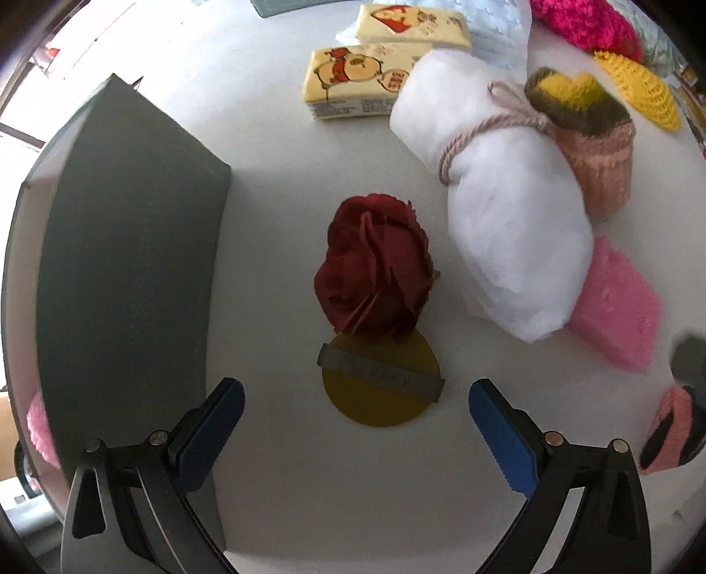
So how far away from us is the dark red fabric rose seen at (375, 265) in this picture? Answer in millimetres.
83 mm
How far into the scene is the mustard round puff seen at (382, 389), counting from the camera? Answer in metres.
0.11 m
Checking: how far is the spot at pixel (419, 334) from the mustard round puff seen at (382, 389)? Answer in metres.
0.03 m
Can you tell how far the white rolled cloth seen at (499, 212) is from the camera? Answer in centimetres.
6 cm
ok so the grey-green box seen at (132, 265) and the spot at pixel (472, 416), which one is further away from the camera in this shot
the spot at pixel (472, 416)
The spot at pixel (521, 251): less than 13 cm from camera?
yes
